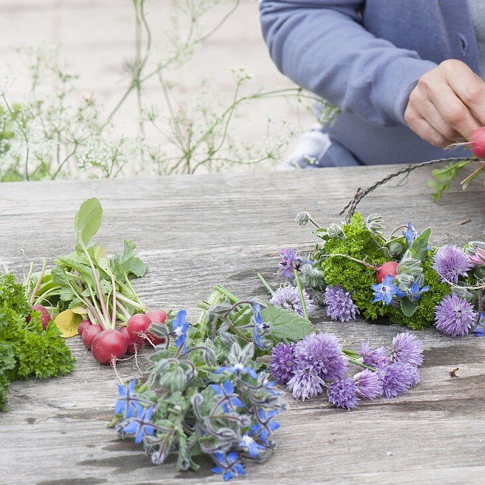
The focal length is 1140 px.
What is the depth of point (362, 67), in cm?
141.0
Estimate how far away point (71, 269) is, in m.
1.098
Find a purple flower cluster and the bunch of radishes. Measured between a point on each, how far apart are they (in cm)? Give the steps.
Purple flower cluster: at (334, 369), depth ≈ 97.7 cm
Bunch of radishes: at (121, 337), depth ≈ 101.4 cm
Offset across the image ≈ 19.2 cm
Depth offset = 101.4 - 97.7 = 3.7 cm
Total distance = √(offset across the image² + depth offset²) = √(19.2² + 3.7²) = 19.6 cm
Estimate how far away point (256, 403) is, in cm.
89.7
